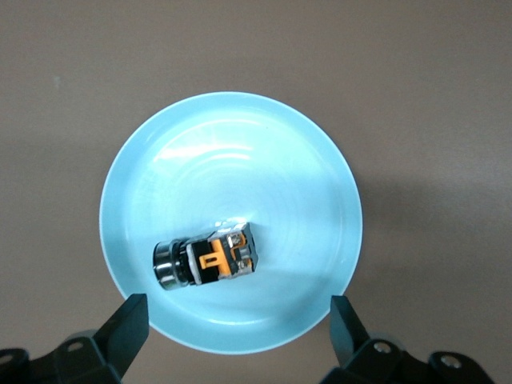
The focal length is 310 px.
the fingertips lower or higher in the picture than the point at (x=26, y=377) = higher
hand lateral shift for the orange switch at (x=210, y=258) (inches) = 0.8 left
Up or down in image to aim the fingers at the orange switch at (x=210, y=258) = up
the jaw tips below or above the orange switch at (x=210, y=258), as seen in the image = below
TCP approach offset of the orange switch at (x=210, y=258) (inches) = 1.7
